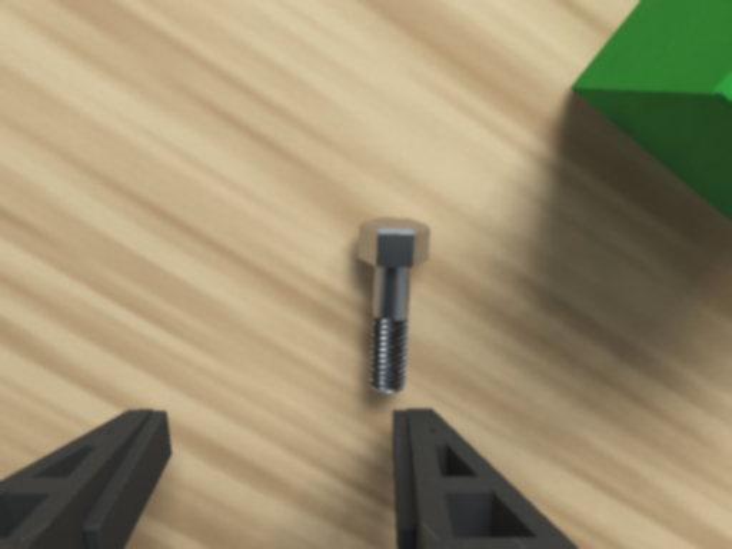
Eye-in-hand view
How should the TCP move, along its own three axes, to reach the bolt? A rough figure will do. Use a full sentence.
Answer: Seen from the gripper's frame, the fingertips reach the bolt by moving 0.02 m right, 0.02 m up and 0.00 m forward.
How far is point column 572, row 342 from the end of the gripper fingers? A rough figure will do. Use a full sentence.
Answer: Point column 572, row 342 is located 0.05 m from the end effector's fingertips.
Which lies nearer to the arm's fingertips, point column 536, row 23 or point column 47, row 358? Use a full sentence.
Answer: Relative to the fingertips, the closer of point column 536, row 23 and point column 47, row 358 is point column 47, row 358.
